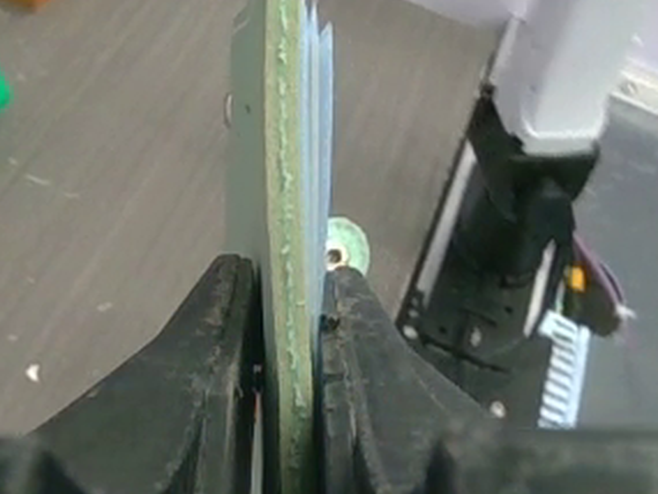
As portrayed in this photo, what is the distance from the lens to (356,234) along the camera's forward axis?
734 millimetres

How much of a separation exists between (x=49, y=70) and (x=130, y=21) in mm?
94

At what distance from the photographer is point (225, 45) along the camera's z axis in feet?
2.74

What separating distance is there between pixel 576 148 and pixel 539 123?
0.03 m

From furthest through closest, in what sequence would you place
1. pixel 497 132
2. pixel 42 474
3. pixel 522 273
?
pixel 522 273
pixel 497 132
pixel 42 474

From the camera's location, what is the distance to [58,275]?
2.133ft

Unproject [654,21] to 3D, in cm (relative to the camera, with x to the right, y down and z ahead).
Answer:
(30.0, -20.8, 91.5)

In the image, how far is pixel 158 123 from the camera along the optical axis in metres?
0.76

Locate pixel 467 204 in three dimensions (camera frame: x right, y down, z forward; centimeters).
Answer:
(10.2, -3.2, 74.1)

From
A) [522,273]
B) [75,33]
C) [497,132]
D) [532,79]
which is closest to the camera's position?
[532,79]

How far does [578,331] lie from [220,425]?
2.198 feet

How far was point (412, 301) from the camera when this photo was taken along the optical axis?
28.37 inches

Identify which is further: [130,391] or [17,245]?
[17,245]

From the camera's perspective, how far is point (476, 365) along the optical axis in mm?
688

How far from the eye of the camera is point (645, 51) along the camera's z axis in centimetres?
94.1

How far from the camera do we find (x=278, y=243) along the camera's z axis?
116mm

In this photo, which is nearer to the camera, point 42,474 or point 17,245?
point 42,474

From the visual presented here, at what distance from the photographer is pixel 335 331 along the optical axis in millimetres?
112

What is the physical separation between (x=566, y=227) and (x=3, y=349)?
0.38m

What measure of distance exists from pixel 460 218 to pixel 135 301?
25.1 cm

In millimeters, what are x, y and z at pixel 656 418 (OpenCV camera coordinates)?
(224, 117, 705)

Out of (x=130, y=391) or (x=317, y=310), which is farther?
(x=317, y=310)

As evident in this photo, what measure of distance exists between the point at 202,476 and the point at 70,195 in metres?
0.63
